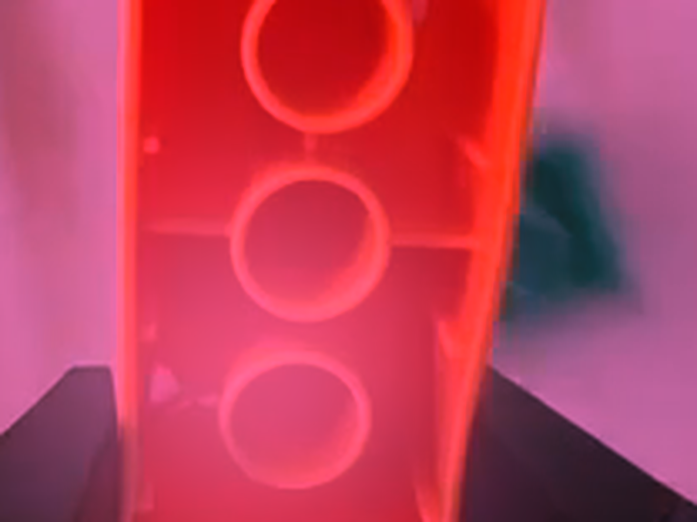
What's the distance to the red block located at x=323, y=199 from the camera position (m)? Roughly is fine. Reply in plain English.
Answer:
It's about 0.09 m away.
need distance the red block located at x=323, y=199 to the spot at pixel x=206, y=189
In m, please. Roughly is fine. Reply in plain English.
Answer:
Roughly 0.01 m in a straight line.
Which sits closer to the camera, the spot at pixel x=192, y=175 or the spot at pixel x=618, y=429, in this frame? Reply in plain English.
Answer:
The spot at pixel x=192, y=175 is closer to the camera.
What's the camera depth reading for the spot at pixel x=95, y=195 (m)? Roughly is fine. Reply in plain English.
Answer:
The camera is 0.20 m from the spot at pixel x=95, y=195.
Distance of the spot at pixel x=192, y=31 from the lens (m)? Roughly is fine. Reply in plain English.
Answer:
Estimated at 0.09 m.
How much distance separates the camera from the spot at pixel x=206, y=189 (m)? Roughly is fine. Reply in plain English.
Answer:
Roughly 0.09 m from the viewpoint.
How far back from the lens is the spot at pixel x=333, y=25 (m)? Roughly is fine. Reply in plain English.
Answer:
The spot at pixel x=333, y=25 sits about 0.09 m away.
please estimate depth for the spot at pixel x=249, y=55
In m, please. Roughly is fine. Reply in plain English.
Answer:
I'd say 0.08 m.
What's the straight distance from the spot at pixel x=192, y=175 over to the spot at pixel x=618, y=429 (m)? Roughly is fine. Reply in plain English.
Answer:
Around 0.14 m.
